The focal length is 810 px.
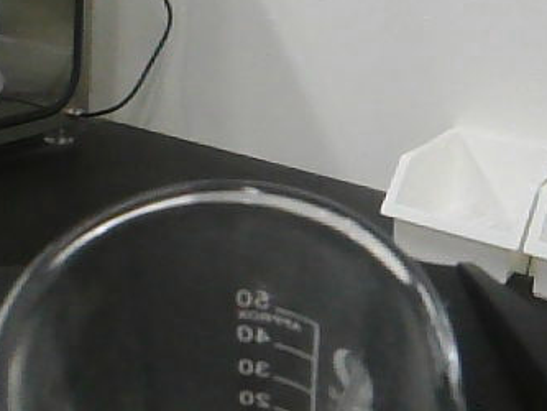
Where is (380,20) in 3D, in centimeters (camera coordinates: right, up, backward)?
(15.2, 26.2, -113.9)

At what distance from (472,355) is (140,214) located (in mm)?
49

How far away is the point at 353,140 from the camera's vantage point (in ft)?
3.98

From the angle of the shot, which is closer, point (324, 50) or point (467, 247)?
point (467, 247)

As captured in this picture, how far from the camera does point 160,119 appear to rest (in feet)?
4.56

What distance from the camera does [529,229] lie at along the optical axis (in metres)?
0.89

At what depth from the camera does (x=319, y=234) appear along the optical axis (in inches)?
4.65

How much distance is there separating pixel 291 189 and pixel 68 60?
1.19 m

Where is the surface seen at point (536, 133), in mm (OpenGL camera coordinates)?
(341, 95, -1078)

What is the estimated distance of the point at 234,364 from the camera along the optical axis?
122 mm

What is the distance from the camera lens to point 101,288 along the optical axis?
11.5cm

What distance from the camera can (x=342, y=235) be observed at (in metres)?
0.12

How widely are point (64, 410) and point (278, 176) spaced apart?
1094 mm

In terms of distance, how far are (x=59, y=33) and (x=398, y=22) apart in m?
0.51

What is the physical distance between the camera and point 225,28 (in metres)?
1.27

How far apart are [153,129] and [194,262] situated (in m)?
1.30

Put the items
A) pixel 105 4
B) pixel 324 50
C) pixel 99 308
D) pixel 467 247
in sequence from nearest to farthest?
pixel 99 308
pixel 467 247
pixel 324 50
pixel 105 4

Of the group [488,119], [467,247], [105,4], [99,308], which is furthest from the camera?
[105,4]

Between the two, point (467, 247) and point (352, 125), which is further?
point (352, 125)

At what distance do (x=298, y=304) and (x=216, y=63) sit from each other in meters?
1.21

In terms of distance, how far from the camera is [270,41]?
4.059ft

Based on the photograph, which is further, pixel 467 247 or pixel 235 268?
pixel 467 247

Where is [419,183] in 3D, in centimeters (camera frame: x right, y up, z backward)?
(17.8, 2.8, -100.7)
